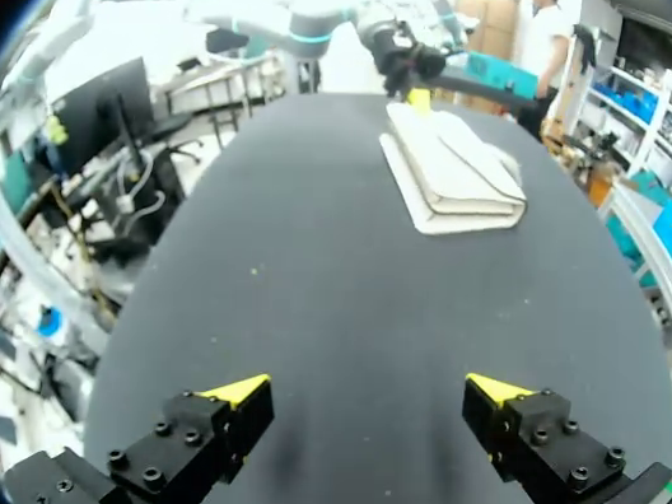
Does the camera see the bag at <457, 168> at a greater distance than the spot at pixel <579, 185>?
no
